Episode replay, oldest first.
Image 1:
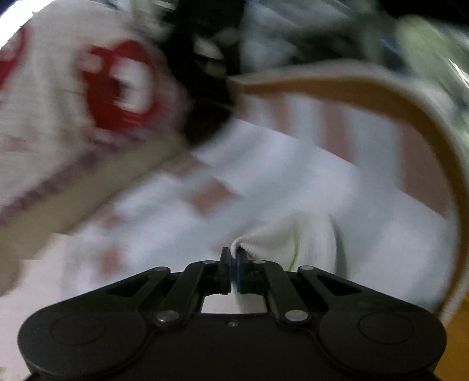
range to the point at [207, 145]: 18 inches.
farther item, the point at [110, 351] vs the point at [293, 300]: The point at [293, 300].
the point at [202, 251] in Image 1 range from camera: 10 inches.
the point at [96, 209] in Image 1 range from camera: 18 inches.
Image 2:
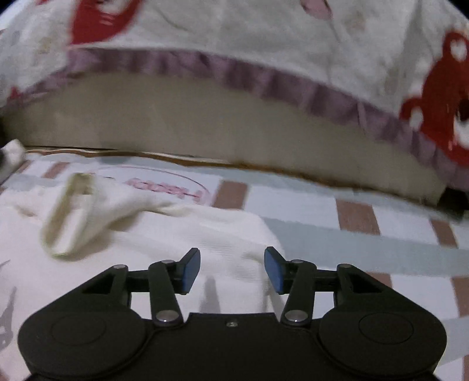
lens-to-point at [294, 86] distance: 10 inches.
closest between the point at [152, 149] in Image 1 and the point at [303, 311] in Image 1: The point at [303, 311] in Image 1.
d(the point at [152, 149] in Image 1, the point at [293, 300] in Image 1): 19 inches.
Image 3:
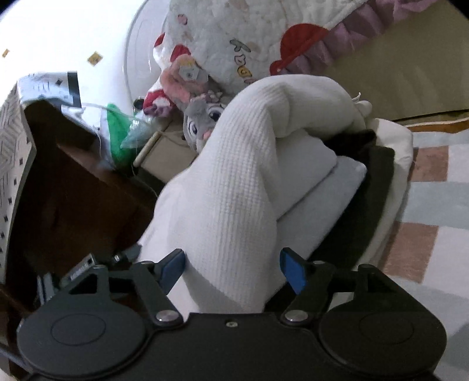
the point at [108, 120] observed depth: 25 inches.
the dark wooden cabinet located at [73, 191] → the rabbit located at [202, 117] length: 16 inches.
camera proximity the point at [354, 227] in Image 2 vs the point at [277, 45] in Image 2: The point at [277, 45] in Image 2.
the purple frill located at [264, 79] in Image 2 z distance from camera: 10 inches.
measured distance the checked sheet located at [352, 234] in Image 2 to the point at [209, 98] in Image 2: 11 inches.
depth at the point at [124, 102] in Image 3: 34 inches.
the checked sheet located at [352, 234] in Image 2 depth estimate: 10 inches.
